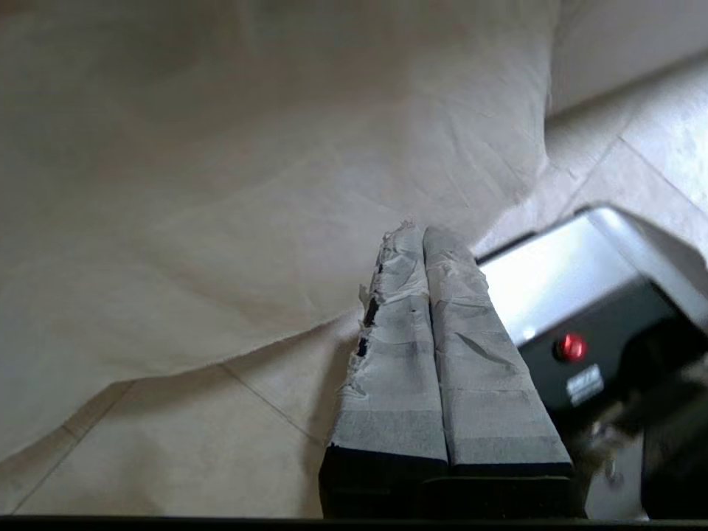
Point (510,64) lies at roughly 32.8 cm from the camera.
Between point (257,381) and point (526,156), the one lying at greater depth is point (257,381).
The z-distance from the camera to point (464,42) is 29.7 cm.
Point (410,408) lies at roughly 7.4 cm from the camera.
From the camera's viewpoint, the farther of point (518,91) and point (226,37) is point (518,91).
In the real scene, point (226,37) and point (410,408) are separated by 22.8 cm, point to point.
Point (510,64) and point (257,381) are 54.3 cm apart.
